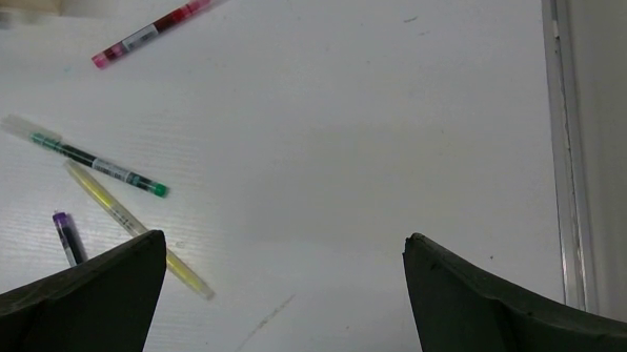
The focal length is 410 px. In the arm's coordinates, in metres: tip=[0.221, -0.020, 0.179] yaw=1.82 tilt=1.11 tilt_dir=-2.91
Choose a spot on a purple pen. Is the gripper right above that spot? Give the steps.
Purple pen: at (64, 225)
Going straight down, the gripper lands at: (286, 266)
Gap right in the image: about -0.168 m
Gap up in the image: about 0.029 m
Image right, in the arm's axes = (cos(yaw), sin(yaw)) = (cos(1.82), sin(1.82)) = (-0.247, 0.969)
Image up, in the arm's axes = (-sin(yaw), cos(yaw)) = (-0.969, -0.247)
Move = gap right * image right + gap up * image up = -0.168 * (-0.247, 0.969) + 0.029 * (-0.969, -0.247) = (0.013, -0.170) m
Goal = tip + move = (0.221, -0.020) + (0.013, -0.170) = (0.234, -0.190) m
Length of the move = sqrt(0.013^2 + (-0.170)^2) = 0.170 m
Lined up (within 0.02 m)? 0.170 >= 0.02, so no
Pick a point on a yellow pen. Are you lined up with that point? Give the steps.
Yellow pen: at (87, 183)
Going straight down, the gripper lands at: (286, 266)
Gap right in the image: about -0.155 m
Gap up in the image: about 0.062 m
Image right, in the arm's axes = (cos(yaw), sin(yaw)) = (cos(1.82), sin(1.82)) = (-0.247, 0.969)
Image up, in the arm's axes = (-sin(yaw), cos(yaw)) = (-0.969, -0.247)
Move = gap right * image right + gap up * image up = -0.155 * (-0.247, 0.969) + 0.062 * (-0.969, -0.247) = (-0.022, -0.166) m
Goal = tip + move = (0.221, -0.020) + (-0.022, -0.166) = (0.199, -0.186) m
Length of the move = sqrt((-0.022)^2 + (-0.166)^2) = 0.167 m
Lined up (within 0.02 m)? 0.167 >= 0.02, so no
